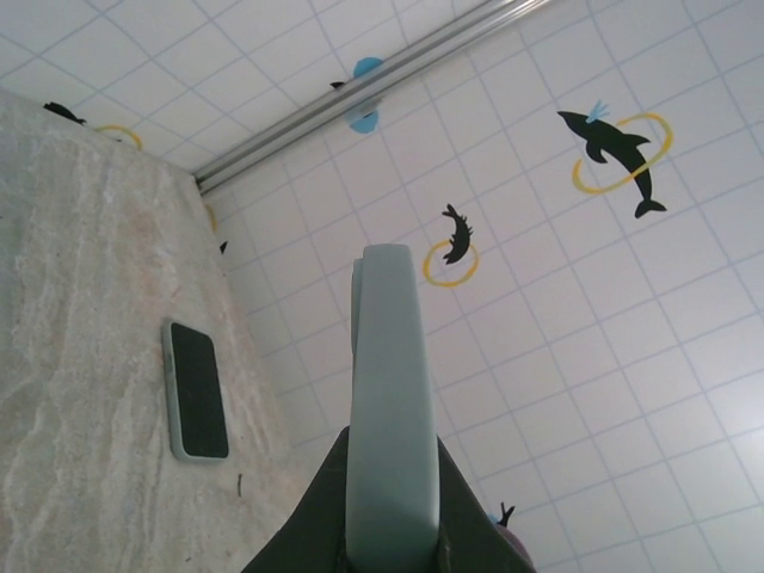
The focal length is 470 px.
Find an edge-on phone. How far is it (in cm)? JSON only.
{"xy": [195, 400], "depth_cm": 48.0}
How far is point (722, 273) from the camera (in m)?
0.59
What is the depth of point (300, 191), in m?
0.73
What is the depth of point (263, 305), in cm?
73.9
